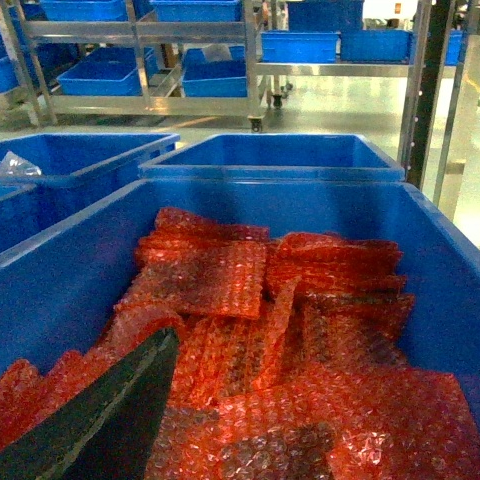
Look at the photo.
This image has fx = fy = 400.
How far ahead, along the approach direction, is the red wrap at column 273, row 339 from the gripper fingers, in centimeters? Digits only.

16.3

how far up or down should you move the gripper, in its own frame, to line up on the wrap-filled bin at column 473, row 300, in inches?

down: 3.7

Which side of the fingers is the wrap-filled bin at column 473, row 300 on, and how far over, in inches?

right: 4.2

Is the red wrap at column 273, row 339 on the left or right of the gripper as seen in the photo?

left

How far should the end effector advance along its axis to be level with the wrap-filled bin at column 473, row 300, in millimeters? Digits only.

141

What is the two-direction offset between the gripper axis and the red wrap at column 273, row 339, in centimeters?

left: 3.2 and down: 15.2

